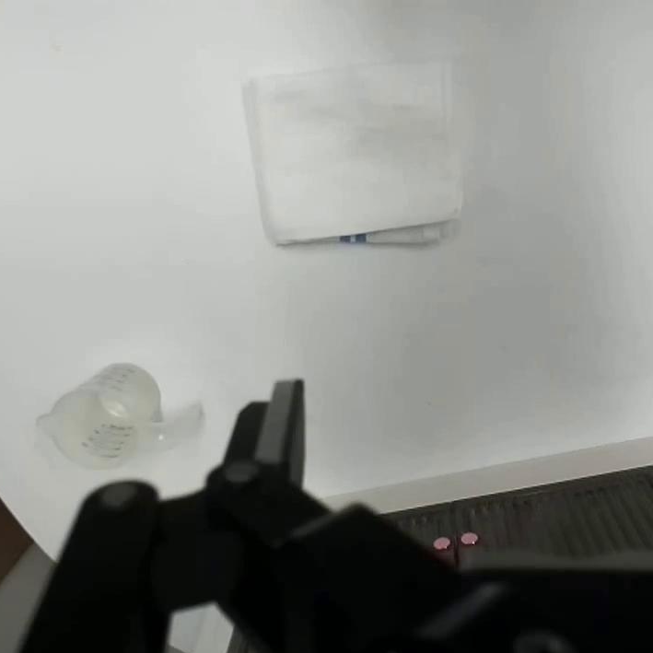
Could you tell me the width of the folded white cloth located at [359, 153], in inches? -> 7.1
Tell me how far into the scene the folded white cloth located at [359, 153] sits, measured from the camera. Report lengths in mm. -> 578
